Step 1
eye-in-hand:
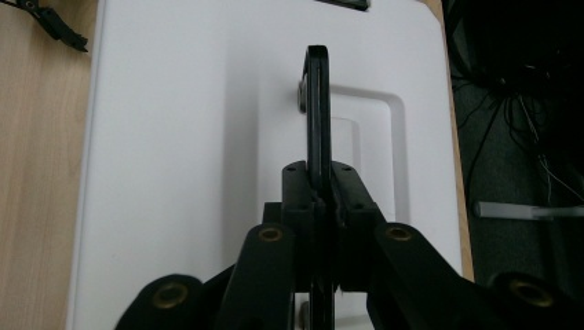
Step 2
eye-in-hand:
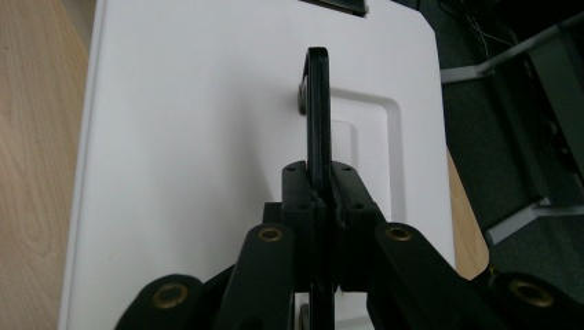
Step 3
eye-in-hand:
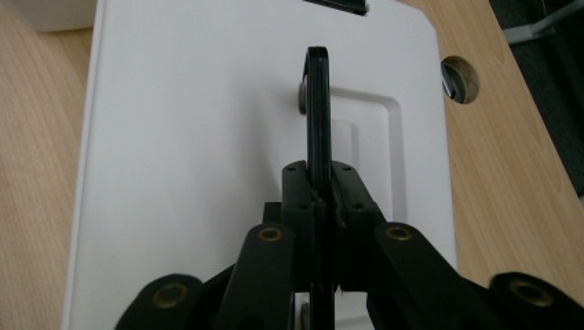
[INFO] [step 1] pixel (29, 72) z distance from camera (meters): 0.27
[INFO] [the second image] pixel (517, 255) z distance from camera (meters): 1.36
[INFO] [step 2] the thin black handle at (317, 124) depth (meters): 0.09
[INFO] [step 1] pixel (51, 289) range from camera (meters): 0.25
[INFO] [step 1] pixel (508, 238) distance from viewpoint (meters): 1.30
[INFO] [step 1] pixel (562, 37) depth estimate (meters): 1.05
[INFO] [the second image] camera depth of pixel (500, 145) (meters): 1.46
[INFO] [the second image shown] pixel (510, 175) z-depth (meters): 1.45
